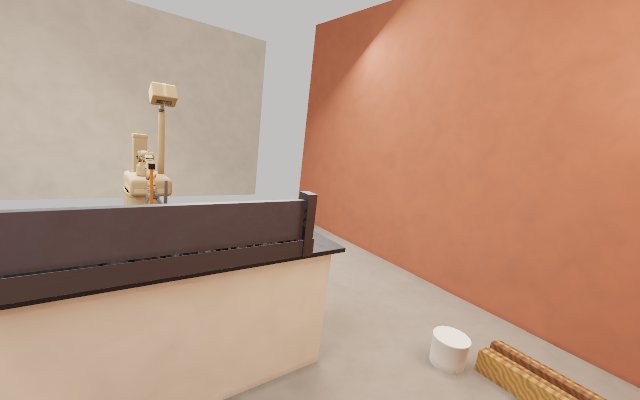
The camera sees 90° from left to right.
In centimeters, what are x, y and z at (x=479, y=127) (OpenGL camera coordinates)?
(160.8, 73.1, -325.4)

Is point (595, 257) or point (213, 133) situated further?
point (213, 133)

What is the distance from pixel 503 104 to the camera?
3.06 metres

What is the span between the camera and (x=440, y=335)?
236.4cm

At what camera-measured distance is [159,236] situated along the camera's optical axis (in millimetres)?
1406

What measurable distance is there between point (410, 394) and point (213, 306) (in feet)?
4.53

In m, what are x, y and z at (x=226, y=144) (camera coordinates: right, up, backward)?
(-1.965, 1.167, -6.784)

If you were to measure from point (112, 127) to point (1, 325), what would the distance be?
5.26 metres

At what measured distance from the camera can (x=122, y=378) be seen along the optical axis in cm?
149.3

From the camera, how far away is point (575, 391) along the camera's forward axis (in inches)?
79.89

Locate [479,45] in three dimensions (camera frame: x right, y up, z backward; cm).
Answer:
(159.6, 154.6, -322.8)

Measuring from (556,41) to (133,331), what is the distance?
365.2 centimetres

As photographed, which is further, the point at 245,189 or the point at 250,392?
the point at 245,189

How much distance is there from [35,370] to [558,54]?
3.93 m

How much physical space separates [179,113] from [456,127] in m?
4.98

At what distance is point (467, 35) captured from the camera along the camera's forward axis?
3.32 meters

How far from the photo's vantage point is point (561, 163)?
2.71 m

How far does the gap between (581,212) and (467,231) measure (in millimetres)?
989

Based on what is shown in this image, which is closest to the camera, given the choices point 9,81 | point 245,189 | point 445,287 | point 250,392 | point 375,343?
point 250,392

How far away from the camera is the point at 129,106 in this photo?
5.62m

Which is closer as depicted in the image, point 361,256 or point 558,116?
point 558,116

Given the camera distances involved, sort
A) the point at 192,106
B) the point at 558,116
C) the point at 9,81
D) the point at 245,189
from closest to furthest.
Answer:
the point at 558,116 → the point at 9,81 → the point at 192,106 → the point at 245,189

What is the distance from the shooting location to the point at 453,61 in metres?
3.46
